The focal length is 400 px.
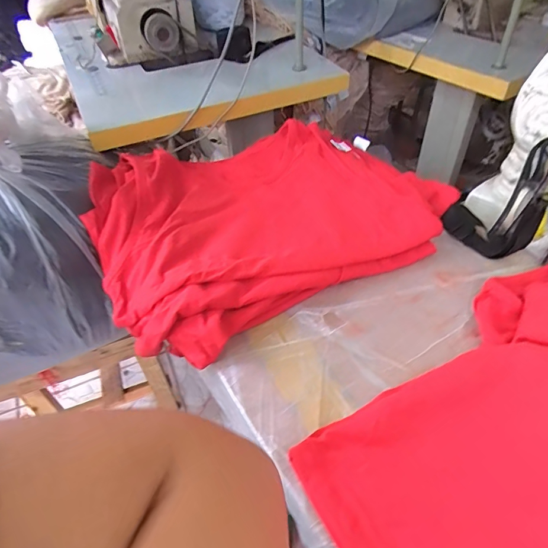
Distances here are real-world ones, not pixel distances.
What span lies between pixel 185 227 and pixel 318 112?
2.477 ft

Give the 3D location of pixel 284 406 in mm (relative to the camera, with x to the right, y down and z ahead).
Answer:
(12, 147, 442)

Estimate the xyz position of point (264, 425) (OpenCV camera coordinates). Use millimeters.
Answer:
(-10, 162, 426)

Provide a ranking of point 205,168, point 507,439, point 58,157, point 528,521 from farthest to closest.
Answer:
1. point 205,168
2. point 58,157
3. point 507,439
4. point 528,521

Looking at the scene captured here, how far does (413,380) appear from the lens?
0.453m

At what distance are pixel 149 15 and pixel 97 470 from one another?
86.6cm

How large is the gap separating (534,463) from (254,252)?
38.8cm

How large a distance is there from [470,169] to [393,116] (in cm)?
86.6

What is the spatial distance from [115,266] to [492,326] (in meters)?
0.505

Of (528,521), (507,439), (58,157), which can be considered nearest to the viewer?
(528,521)

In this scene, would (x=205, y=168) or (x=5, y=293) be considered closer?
(x=5, y=293)

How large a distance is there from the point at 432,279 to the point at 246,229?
281 millimetres

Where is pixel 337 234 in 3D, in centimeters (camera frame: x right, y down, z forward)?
(9.6, -5.9, 59.9)

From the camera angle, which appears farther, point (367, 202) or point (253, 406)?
point (367, 202)

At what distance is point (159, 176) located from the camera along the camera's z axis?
63.9 cm

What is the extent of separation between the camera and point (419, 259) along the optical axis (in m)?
0.595

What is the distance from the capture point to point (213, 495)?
0.157m

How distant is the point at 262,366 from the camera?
1.578 feet

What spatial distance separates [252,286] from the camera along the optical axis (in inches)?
20.45

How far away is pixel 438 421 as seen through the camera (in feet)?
1.337

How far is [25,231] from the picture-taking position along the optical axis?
1.786ft

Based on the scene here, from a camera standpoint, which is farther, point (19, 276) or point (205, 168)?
point (205, 168)

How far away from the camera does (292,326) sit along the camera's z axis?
51.7 cm
